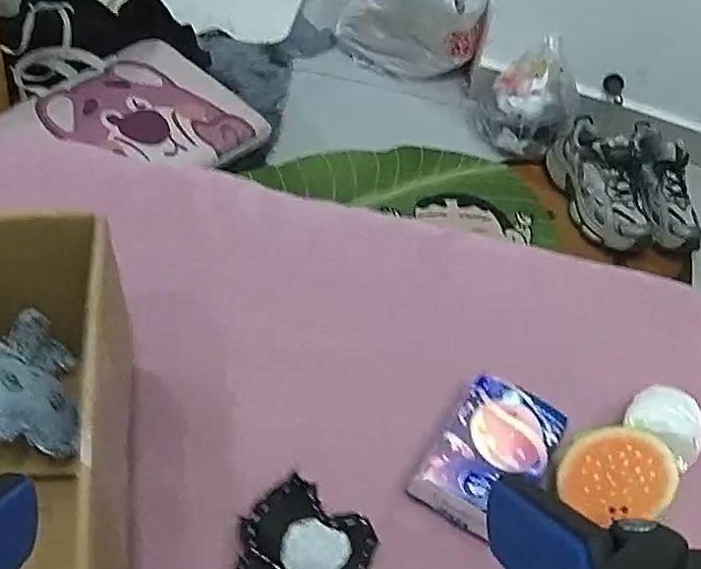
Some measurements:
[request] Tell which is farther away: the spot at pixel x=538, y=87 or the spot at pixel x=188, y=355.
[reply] The spot at pixel x=538, y=87
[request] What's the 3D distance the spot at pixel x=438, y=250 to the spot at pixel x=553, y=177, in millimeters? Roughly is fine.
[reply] 848mm
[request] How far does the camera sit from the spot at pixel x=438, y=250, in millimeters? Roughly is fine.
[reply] 426mm
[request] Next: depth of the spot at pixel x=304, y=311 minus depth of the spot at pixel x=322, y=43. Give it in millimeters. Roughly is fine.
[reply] -1016mm
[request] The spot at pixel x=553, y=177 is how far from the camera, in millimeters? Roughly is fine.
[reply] 1205mm
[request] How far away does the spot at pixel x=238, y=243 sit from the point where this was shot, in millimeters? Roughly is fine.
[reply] 406mm
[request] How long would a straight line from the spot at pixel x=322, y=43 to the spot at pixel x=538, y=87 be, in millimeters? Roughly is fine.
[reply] 460mm
